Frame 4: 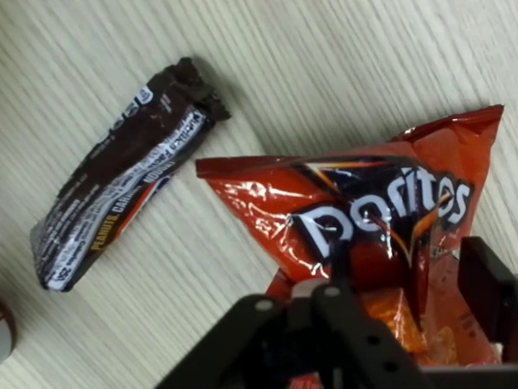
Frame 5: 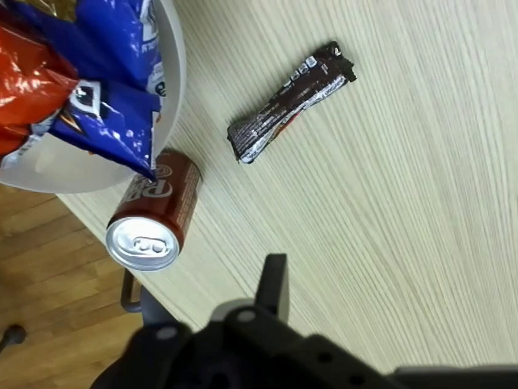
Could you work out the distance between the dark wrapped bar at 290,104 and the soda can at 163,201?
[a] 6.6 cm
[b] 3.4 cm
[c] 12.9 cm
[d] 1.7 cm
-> [c] 12.9 cm
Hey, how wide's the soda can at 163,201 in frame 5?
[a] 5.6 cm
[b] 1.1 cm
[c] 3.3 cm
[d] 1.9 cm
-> [a] 5.6 cm
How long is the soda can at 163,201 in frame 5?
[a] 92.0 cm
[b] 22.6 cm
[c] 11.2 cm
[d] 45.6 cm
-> [c] 11.2 cm
